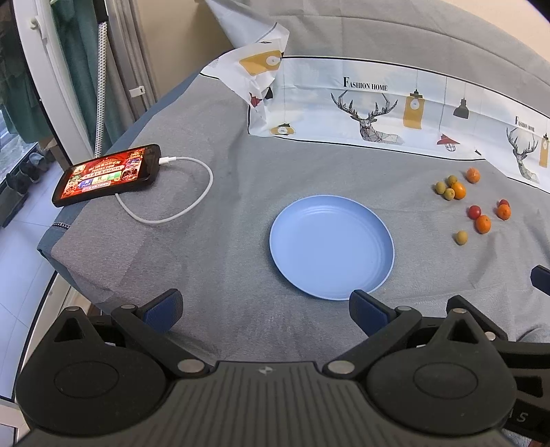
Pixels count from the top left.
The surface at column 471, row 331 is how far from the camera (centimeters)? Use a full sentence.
The surface at column 471, row 331 appears at a camera distance of 6.6 centimeters.
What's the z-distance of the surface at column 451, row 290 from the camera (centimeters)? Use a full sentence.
The distance between the lens and the surface at column 451, row 290 is 32.7 centimeters.
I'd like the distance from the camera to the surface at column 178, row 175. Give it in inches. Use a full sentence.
Relative to the camera, the surface at column 178, row 175 sits at a depth of 12.1 inches.
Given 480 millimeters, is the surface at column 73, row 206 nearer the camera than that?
Yep.
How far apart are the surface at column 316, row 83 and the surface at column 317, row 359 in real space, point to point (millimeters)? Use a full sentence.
Between the surface at column 316, row 83 and the surface at column 317, row 359, the distance is 638 millimeters.
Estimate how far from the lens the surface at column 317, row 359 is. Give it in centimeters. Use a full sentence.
The range from the camera to the surface at column 317, row 359 is 29.3 centimeters.
